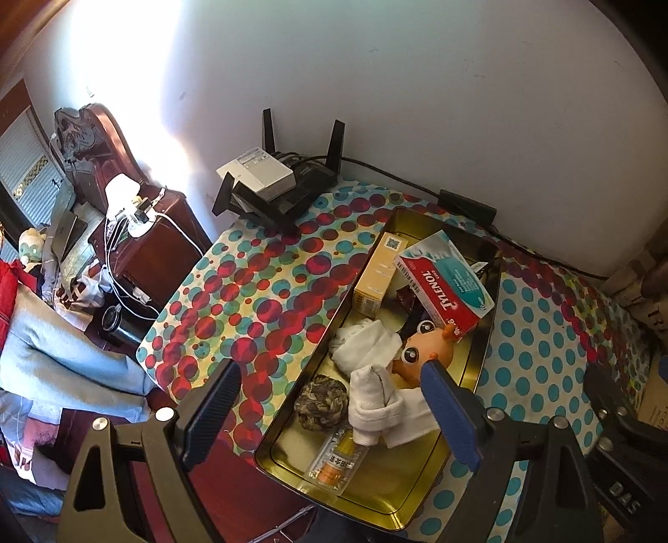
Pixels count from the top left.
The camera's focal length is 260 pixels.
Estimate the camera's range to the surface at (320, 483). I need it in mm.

approx. 191 mm

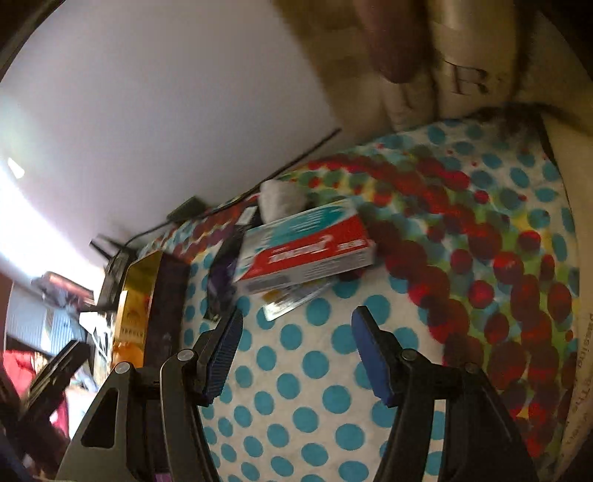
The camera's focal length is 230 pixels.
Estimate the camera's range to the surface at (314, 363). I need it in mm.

approx. 169 mm

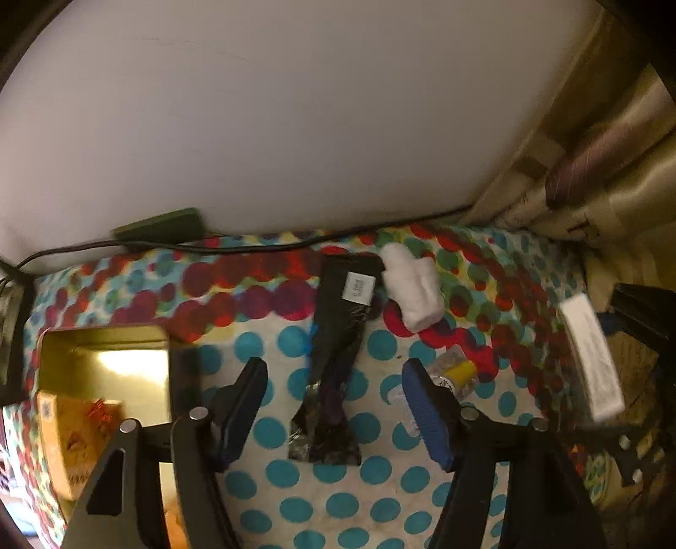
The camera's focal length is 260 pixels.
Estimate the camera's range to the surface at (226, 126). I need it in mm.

approx. 134 mm

